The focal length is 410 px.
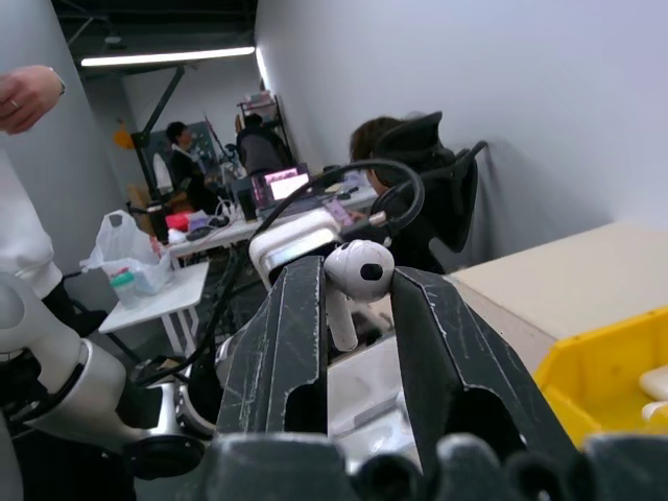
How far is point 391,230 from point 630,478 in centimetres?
17.6

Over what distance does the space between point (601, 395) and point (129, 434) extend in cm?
41.3

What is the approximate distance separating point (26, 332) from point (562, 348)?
416mm

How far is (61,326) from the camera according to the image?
0.958 feet

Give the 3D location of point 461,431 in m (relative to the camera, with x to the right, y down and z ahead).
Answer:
(0.021, 0.028, 0.064)

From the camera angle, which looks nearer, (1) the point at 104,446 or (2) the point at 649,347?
(1) the point at 104,446

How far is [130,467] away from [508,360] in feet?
1.19

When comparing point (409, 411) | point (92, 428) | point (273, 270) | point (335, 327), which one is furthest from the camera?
point (92, 428)

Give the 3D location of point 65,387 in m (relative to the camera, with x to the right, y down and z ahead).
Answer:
(-0.180, 0.094, 0.278)

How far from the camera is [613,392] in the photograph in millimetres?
379

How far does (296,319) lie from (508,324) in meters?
0.56

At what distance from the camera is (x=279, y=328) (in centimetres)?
6.7

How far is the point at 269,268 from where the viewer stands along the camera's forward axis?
199mm

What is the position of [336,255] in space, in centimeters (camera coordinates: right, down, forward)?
(0.2, 0.1, 10.6)

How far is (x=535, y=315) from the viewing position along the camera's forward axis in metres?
0.56

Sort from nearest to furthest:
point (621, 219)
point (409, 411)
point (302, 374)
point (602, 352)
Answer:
1. point (302, 374)
2. point (409, 411)
3. point (602, 352)
4. point (621, 219)

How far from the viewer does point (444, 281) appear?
84mm

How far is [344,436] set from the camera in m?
0.41

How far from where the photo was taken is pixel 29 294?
0.27 metres

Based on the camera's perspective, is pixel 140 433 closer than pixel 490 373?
No

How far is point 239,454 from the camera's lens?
47mm

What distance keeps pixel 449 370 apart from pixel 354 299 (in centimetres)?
4.0

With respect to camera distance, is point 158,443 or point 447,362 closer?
point 447,362
